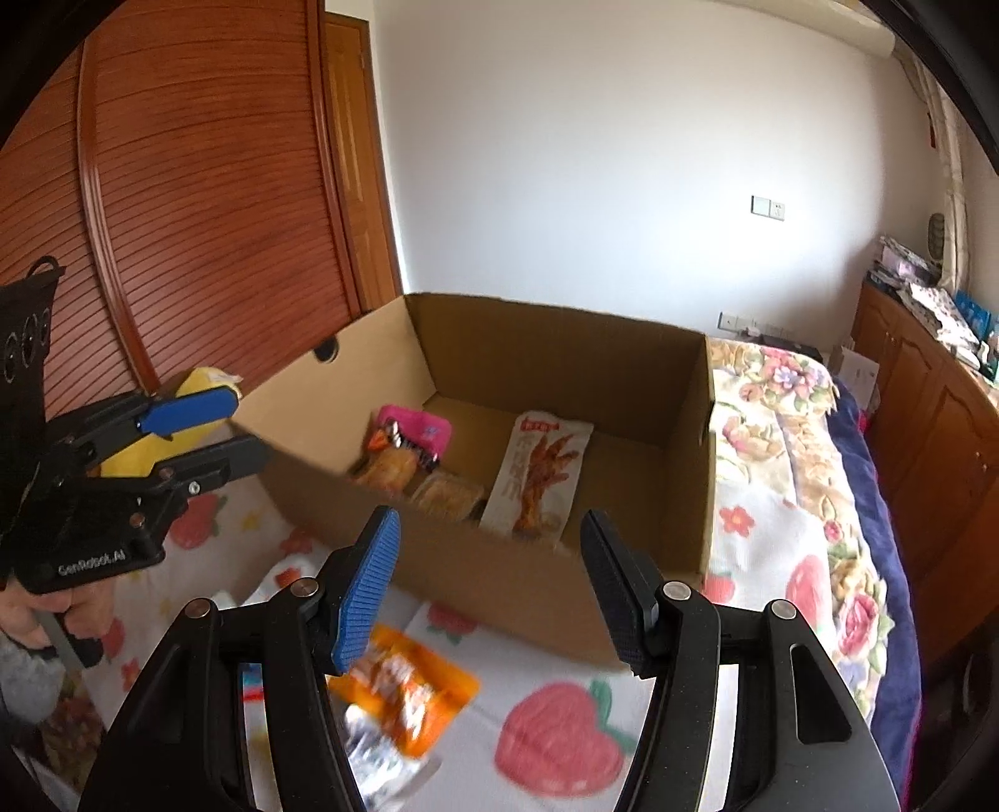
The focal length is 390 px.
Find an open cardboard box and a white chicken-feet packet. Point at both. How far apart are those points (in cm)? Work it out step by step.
Open cardboard box: pixel (625, 350), depth ≈ 31.1 cm
White chicken-feet packet: pixel (541, 475), depth ≈ 30.9 cm
Difference in the image plane ≈ 12.7 cm
Depth difference = 31.1 - 30.9 = 0.2 cm
Total distance = √(difference in the image plane² + depth difference²) = √(12.7² + 0.2²) = 12.7 cm
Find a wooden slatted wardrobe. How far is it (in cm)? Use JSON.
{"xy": [206, 188], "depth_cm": 57.2}
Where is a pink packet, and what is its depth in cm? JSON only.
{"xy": [416, 428], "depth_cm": 34.3}
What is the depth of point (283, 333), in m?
0.908
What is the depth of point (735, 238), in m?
1.334
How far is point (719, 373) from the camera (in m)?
0.870
